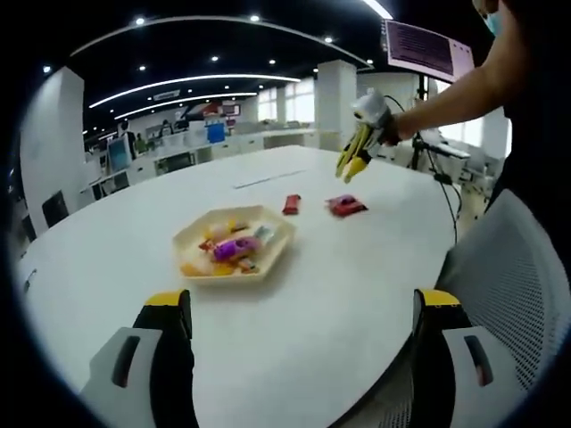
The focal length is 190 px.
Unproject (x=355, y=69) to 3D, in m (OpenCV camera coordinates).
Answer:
(1.507, -3.723, 3.717)

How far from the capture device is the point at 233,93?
559.5cm

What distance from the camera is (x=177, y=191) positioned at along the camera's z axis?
1.981 ft

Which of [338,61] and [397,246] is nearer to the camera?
[397,246]

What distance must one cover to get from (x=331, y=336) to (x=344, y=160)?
0.369 metres

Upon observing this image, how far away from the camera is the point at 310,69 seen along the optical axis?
4.428m

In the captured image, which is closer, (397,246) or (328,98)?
(397,246)

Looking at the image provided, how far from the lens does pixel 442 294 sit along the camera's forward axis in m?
0.080

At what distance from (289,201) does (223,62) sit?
5.334 m

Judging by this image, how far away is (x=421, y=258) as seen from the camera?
27.4 cm

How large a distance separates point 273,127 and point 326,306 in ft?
15.267

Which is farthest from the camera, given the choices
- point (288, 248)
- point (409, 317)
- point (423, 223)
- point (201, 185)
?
point (201, 185)

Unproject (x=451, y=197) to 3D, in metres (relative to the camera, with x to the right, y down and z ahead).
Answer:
(0.545, -0.054, 0.507)

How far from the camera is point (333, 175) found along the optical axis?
692 millimetres

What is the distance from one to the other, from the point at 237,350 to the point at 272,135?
295.3 centimetres

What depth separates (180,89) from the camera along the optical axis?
4382mm

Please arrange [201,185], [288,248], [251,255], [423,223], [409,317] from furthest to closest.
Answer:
[201,185] > [423,223] > [288,248] > [251,255] > [409,317]

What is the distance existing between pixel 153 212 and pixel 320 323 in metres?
0.542

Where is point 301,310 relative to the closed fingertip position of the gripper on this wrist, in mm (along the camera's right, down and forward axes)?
(7, 69, 83)

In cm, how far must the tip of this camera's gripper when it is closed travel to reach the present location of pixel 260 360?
11.0

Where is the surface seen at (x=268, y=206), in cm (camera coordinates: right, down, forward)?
(-7.1, -1.5, 46.4)

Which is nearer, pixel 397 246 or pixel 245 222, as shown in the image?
pixel 397 246

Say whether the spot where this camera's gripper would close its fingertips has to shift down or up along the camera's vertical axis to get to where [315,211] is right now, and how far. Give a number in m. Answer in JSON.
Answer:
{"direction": "up", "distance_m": 0.052}

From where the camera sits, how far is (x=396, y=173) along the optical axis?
2.420 feet

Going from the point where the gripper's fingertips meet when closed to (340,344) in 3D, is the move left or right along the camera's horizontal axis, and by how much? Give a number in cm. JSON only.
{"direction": "right", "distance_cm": 4.8}

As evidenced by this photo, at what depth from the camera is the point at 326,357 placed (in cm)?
15.0

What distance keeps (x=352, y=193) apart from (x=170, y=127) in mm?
6073
